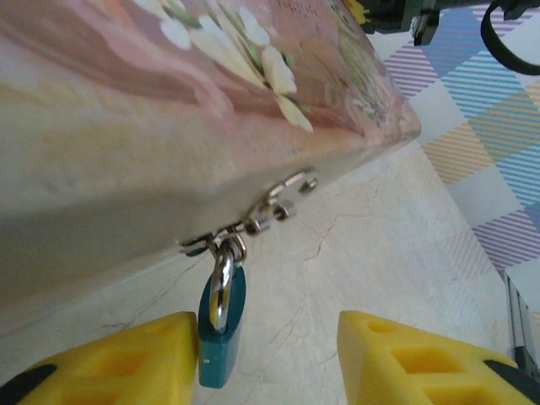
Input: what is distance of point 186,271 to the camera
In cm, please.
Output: About 13.0cm
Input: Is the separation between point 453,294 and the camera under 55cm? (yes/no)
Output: Yes
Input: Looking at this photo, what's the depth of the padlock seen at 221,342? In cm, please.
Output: About 7.9cm
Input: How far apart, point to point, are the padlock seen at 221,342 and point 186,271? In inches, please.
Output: About 2.2in
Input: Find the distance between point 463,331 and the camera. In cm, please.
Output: About 31.0cm
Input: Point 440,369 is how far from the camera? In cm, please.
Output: About 7.0cm
